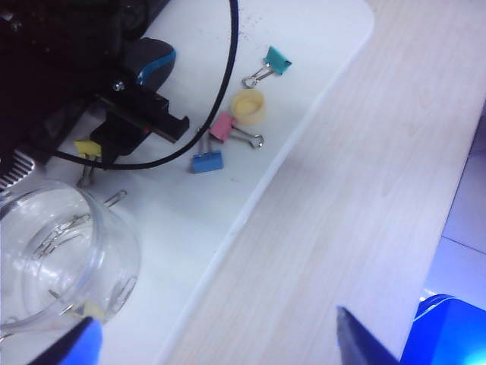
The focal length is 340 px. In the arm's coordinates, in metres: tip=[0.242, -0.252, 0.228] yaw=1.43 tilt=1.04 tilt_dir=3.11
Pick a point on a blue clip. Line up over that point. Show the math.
Blue clip: at (209, 161)
Going straight down, the gripper lands at: (278, 359)
Offset right in the image: about -0.054 m
Offset up in the image: about 0.151 m
Image right, in the arm's axes = (cos(yaw), sin(yaw)) = (cos(1.43), sin(1.43)) = (0.140, 0.990)
Image up, in the arm's axes = (-sin(yaw), cos(yaw)) = (-0.990, 0.140)
Move = offset right * image right + offset up * image up = -0.054 * (0.140, 0.990) + 0.151 * (-0.990, 0.140) = (-0.157, -0.032) m
Target = tip + move = (0.242, -0.252) + (-0.157, -0.032) = (0.085, -0.284) m
Length of the move = sqrt((-0.157)^2 + (-0.032)^2) = 0.160 m
Lined up to begin with (within 0.02 m)? 0.160 >= 0.02, so no
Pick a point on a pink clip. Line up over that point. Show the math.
Pink clip: at (220, 131)
Going straight down, the gripper lands at: (278, 359)
Offset right in the image: about -0.046 m
Offset up in the image: about 0.183 m
Image right, in the arm's axes = (cos(yaw), sin(yaw)) = (cos(1.43), sin(1.43)) = (0.140, 0.990)
Image up, in the arm's axes = (-sin(yaw), cos(yaw)) = (-0.990, 0.140)
Move = offset right * image right + offset up * image up = -0.046 * (0.140, 0.990) + 0.183 * (-0.990, 0.140) = (-0.188, -0.020) m
Target = tip + move = (0.242, -0.252) + (-0.188, -0.020) = (0.054, -0.272) m
Length of the move = sqrt((-0.188)^2 + (-0.020)^2) = 0.189 m
Lined up to begin with (within 0.02 m)? 0.189 >= 0.02, so no
